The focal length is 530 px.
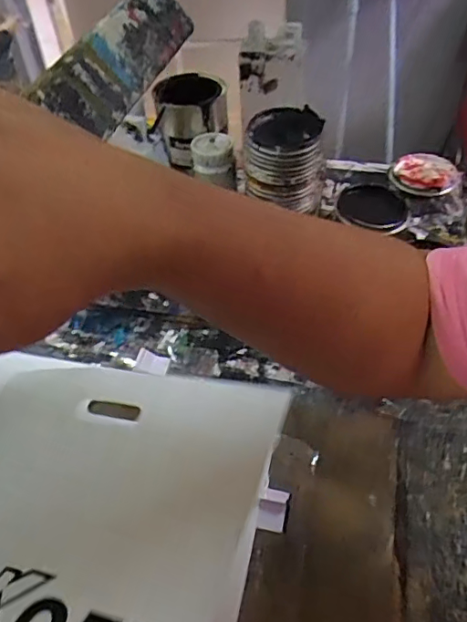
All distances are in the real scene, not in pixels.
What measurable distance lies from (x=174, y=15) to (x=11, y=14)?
1.915 m

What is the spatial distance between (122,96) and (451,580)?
0.458 metres

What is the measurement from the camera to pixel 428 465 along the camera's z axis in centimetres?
52.7

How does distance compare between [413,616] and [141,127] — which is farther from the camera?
[141,127]

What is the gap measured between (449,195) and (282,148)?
12.34 inches

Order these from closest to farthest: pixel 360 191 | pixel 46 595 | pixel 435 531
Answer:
1. pixel 46 595
2. pixel 435 531
3. pixel 360 191

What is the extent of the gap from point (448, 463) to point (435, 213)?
42.3 cm

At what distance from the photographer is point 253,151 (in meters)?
0.701

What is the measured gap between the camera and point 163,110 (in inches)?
30.38

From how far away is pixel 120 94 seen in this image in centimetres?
24.9

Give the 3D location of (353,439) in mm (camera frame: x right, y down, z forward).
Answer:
(125, 133, 547)

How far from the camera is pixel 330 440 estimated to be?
0.549 m

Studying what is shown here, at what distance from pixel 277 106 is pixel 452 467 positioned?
0.530 metres

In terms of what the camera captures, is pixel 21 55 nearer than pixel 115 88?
No

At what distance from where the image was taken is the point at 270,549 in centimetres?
48.5

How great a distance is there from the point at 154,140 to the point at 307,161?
226 mm

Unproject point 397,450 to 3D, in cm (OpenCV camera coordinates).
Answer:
(16.8, 14.3, 54.0)

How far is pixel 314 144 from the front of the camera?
2.267 ft

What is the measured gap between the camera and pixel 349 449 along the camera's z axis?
54.7 cm

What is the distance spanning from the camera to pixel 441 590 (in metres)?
0.447

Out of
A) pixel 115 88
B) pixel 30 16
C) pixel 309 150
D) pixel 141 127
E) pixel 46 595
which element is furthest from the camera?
pixel 30 16

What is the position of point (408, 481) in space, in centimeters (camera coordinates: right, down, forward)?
(16.9, 16.5, 50.9)
